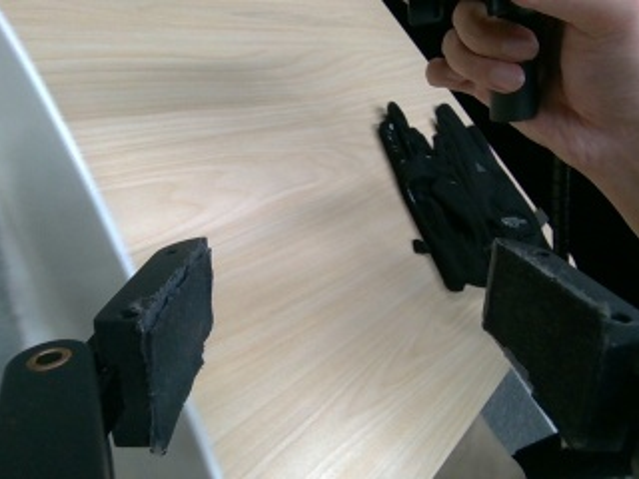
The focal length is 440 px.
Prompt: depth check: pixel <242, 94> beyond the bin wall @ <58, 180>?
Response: yes

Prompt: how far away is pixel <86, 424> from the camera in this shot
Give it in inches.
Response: 1.9in

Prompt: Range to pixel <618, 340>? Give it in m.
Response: 0.066m

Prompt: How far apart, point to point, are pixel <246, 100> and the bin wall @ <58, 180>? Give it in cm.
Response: 22.7cm

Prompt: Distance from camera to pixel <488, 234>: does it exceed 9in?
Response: yes

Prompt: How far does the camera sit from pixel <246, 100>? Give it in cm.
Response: 36.9cm

